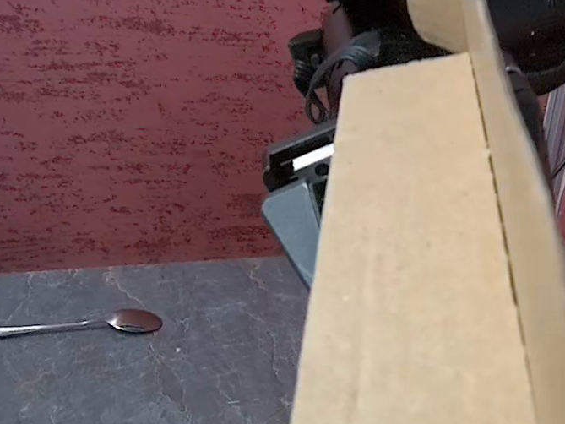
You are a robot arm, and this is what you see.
Which object, the point at x=32, y=362 or the point at x=357, y=207, has more distance to the camera?

the point at x=32, y=362

Find the depth of the point at x=529, y=29. (in centimetres)

around 25.6cm

Which sits closer to the camera, the point at x=498, y=301 or the point at x=138, y=254, in this frame?

the point at x=498, y=301

Is the point at x=314, y=22 more distant from the camera than 100cm?

no

Length of the straight line joining the point at x=529, y=29 and the point at x=357, y=207 (centimetres)?

around 18.2cm

quick q: the point at x=312, y=214 under 40cm from the cam?

yes

How far is the point at x=32, y=362 located from the point at x=312, y=214 (centimetres)?

around 42.5cm

